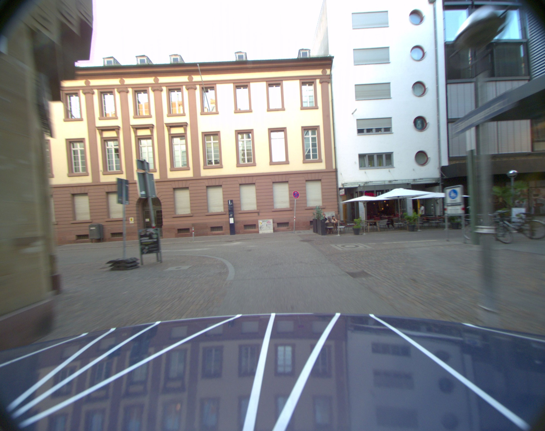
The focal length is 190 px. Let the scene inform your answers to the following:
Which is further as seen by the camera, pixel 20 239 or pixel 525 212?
pixel 525 212

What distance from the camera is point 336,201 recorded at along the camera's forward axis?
1568 centimetres

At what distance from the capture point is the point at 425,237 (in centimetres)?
1015

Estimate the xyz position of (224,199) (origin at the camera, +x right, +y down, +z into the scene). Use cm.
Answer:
(-397, -149, 1554)

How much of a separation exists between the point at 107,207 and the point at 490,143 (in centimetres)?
2081

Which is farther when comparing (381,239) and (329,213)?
(329,213)

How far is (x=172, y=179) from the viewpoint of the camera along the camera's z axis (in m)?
15.3

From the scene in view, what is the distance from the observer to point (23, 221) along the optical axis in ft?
8.05

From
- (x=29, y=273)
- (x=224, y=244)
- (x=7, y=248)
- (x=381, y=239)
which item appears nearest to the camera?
(x=7, y=248)

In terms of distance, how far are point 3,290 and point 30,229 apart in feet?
2.52

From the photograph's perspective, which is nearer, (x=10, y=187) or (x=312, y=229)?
(x=10, y=187)

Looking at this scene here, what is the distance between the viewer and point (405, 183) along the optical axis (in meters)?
15.8

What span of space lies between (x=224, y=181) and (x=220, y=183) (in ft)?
1.21

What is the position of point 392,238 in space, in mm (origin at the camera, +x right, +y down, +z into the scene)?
(6481, 1152, 10439)

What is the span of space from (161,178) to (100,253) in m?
6.76

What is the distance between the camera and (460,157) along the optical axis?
51.1 feet

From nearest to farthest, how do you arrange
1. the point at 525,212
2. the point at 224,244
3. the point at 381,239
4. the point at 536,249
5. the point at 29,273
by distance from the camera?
the point at 29,273, the point at 536,249, the point at 381,239, the point at 224,244, the point at 525,212

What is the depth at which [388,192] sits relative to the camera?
1581cm

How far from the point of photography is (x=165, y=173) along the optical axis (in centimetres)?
1543

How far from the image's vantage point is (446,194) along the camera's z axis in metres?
7.65

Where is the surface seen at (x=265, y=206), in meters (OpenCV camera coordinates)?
(-0.67, -0.88, 15.33)

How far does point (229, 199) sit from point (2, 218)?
13369 millimetres

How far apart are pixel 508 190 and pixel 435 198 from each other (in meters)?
5.78
